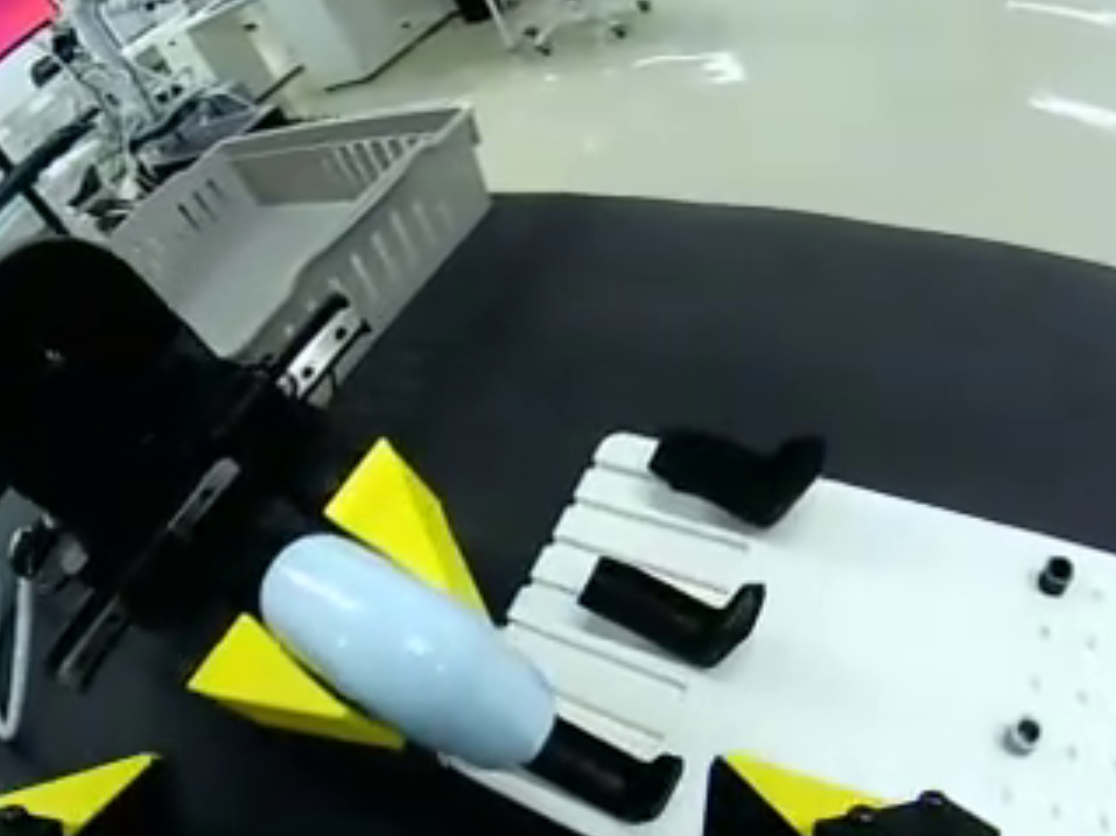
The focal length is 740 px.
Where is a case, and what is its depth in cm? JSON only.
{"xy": [407, 652], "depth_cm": 11.5}
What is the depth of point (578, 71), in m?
2.404
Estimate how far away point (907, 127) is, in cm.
153.8
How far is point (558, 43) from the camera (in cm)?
267.1
